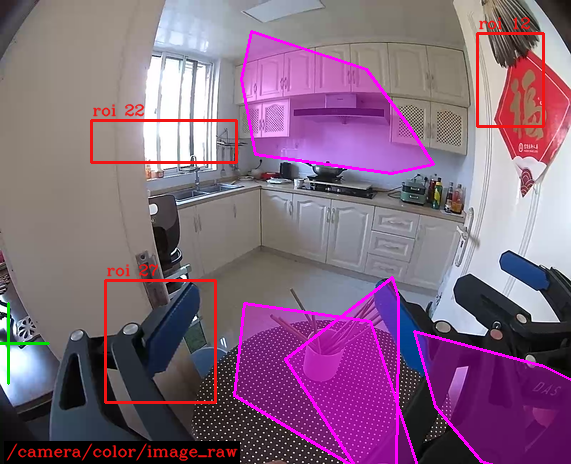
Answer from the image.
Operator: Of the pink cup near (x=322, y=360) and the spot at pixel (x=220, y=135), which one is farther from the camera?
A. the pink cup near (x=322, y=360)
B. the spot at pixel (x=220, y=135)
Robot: B. the spot at pixel (x=220, y=135)
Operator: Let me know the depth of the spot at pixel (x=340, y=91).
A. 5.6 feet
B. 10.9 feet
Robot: A. 5.6 feet
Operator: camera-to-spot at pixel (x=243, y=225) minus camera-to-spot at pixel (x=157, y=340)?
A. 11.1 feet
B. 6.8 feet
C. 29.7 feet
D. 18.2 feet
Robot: B. 6.8 feet
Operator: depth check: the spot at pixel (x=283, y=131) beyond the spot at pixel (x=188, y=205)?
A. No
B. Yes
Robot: B. Yes
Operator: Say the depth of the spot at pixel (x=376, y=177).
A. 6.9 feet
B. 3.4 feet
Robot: A. 6.9 feet
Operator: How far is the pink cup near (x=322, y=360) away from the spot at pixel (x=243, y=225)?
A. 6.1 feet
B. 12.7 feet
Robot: A. 6.1 feet
